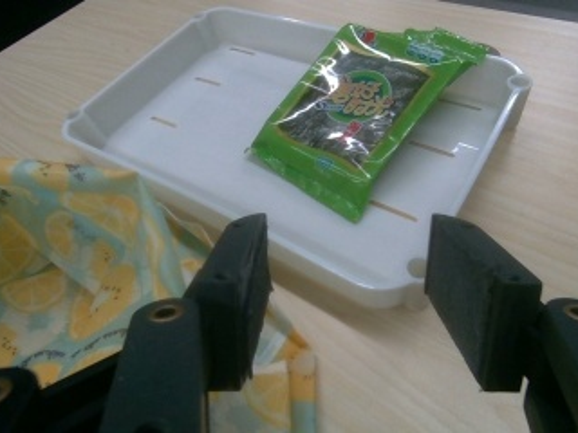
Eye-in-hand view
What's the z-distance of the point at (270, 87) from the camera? Looks like 37.6 cm.
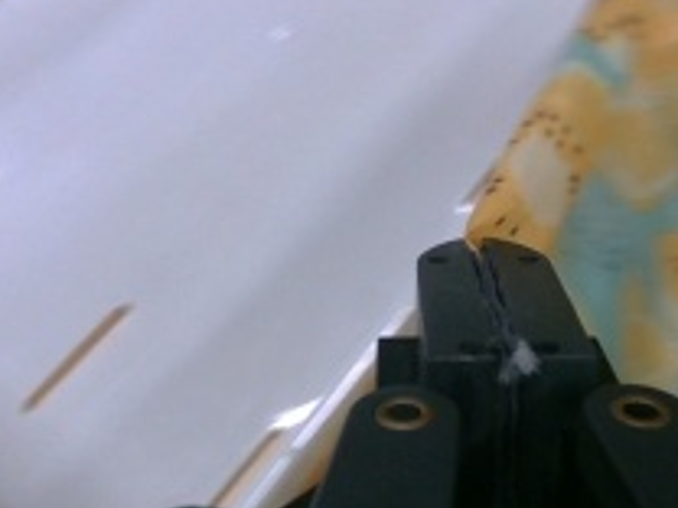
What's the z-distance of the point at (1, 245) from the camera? Looks like 21.5 cm.
